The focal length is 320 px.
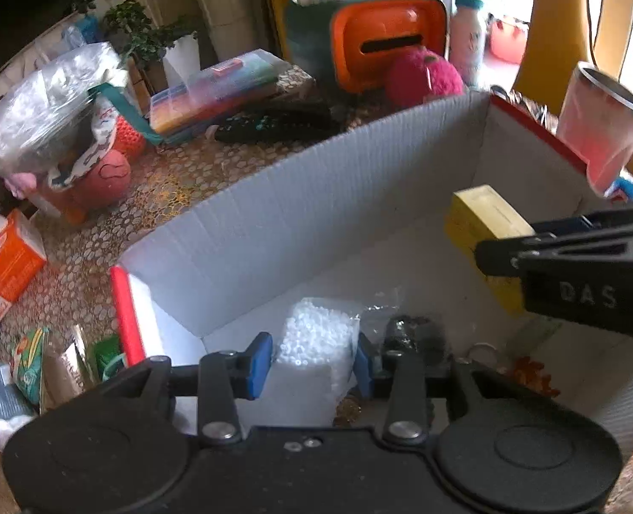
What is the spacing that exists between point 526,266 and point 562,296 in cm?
1.7

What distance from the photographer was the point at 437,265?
23.6 centimetres

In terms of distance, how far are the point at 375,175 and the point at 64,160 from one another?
352mm

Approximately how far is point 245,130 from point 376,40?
197 millimetres

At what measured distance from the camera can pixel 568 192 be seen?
0.165 metres

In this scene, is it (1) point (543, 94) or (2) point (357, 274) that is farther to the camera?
(1) point (543, 94)

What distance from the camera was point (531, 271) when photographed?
0.084 metres

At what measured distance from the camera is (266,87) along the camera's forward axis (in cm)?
39.1

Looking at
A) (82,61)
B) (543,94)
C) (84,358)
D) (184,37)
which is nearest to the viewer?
(84,358)

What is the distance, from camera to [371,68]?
13.47 inches

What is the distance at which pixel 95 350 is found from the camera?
0.746ft

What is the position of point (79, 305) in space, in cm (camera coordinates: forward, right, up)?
(26.6, -25.3, -5.0)

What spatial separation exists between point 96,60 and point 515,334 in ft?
1.661

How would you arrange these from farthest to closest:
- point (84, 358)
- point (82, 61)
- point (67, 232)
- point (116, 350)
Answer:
point (67, 232) → point (82, 61) → point (116, 350) → point (84, 358)

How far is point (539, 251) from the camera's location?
91 mm

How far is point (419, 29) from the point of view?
320mm

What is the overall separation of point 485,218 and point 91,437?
18.3 centimetres

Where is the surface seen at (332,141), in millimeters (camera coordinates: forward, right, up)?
(165, 9, 63)

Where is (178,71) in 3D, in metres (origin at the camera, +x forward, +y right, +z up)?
(1.220, -0.654, 0.894)

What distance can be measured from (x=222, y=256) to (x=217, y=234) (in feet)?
0.058

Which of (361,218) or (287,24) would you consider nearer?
(361,218)

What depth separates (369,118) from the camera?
1.154 ft

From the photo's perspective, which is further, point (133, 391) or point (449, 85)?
point (449, 85)
